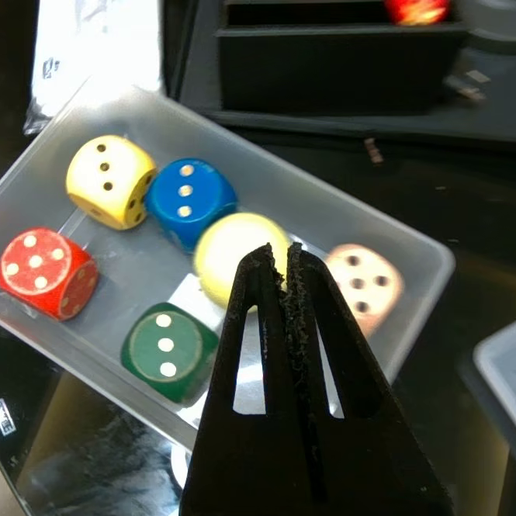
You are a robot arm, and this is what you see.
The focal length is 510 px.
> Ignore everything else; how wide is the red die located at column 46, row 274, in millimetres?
64 millimetres
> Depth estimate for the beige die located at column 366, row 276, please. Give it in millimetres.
312 millimetres
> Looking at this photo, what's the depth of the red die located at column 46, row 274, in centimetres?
32.5 centimetres
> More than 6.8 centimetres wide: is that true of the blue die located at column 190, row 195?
nope
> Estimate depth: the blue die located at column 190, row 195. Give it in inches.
13.3 inches
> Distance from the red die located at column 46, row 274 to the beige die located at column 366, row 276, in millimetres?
203 millimetres
